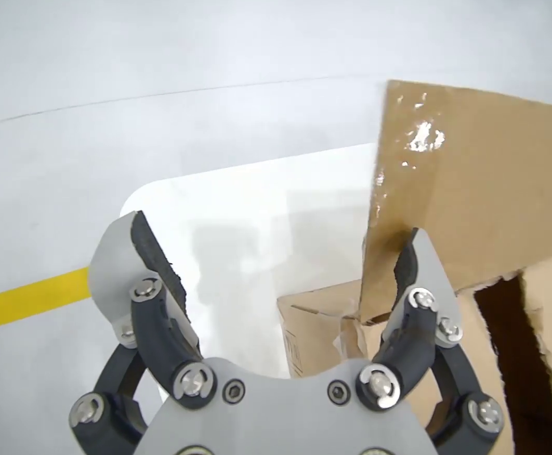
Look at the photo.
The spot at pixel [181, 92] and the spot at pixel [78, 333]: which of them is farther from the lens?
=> spot at pixel [181, 92]
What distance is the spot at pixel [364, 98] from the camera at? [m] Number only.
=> 1.275
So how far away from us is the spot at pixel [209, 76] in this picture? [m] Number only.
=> 1.057
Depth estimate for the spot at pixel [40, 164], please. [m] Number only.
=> 0.836
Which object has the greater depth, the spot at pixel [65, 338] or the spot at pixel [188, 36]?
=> spot at pixel [188, 36]
